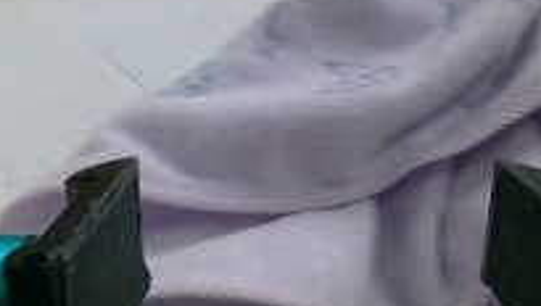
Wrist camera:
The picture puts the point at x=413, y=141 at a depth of 6 inches.
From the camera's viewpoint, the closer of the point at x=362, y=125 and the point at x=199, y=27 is the point at x=362, y=125.
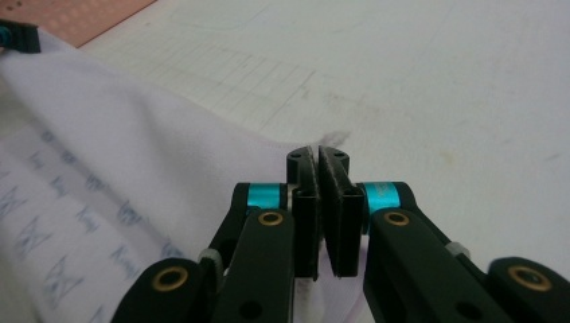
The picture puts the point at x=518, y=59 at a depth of 8 inches.
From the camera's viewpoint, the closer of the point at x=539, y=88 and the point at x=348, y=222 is the point at x=348, y=222.
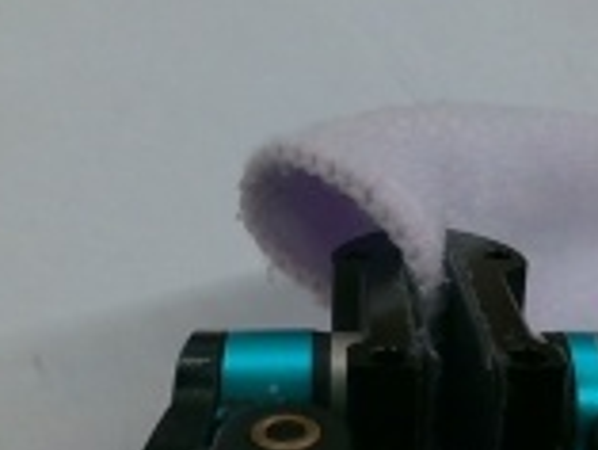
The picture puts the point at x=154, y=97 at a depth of 9 inches.
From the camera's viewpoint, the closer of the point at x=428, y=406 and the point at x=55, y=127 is the point at x=428, y=406.
